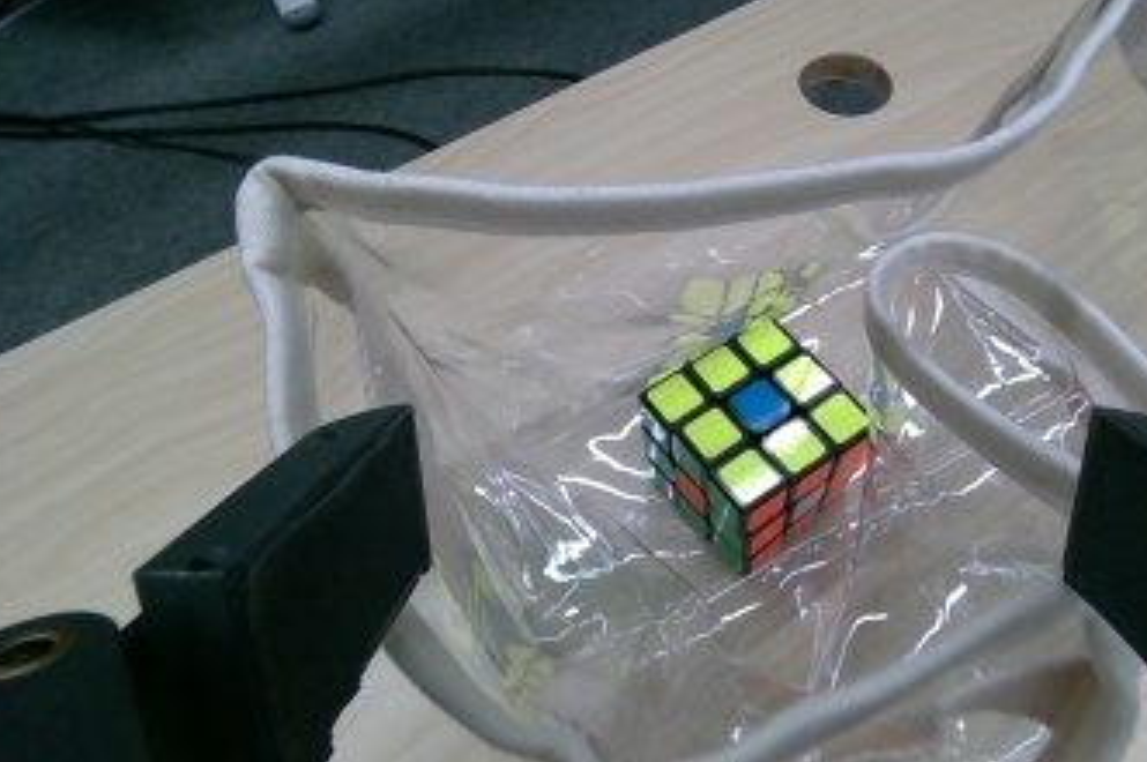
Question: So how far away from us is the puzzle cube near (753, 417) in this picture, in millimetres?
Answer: roughly 244mm

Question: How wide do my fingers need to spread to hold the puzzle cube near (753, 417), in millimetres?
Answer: roughly 70mm

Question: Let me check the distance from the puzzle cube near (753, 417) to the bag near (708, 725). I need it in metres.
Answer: roughly 0.103m

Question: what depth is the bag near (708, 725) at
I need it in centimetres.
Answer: roughly 24.9cm

